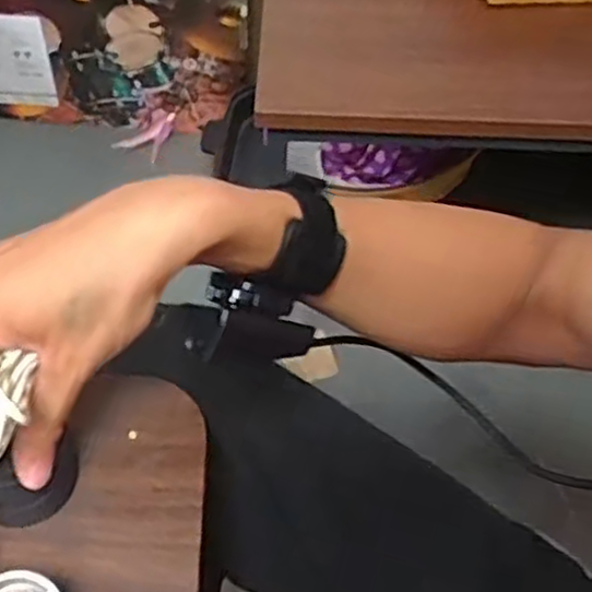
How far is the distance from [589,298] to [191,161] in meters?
1.131

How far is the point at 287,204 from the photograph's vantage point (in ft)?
1.164

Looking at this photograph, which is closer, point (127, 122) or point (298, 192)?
point (298, 192)

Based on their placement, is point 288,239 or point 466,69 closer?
point 288,239

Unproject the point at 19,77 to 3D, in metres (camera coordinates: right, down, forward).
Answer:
(-0.517, -0.409, 1.380)

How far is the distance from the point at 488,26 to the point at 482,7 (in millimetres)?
35

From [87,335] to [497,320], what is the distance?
0.223 m

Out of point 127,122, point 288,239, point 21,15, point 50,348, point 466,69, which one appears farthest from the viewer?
point 127,122

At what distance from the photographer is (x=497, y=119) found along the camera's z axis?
83.9 cm

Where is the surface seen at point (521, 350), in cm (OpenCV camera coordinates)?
(13.1, 3.1, 46.3)

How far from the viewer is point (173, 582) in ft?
1.198

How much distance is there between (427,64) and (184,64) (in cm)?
59.5

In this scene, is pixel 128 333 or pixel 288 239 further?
pixel 288 239

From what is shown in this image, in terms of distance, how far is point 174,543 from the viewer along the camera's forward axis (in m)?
0.376

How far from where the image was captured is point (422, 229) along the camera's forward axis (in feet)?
1.311

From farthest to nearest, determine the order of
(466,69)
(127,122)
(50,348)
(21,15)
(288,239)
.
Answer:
(127,122), (21,15), (466,69), (288,239), (50,348)

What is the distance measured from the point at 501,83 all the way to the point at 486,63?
42 millimetres

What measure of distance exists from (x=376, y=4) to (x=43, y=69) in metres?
0.699

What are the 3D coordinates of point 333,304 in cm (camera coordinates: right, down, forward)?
(1.9, 0.4, 39.6)

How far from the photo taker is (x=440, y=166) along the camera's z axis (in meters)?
1.160

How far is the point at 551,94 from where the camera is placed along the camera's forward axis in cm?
87.2

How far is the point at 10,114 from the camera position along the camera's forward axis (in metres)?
1.457

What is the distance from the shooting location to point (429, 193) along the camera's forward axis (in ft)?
3.787
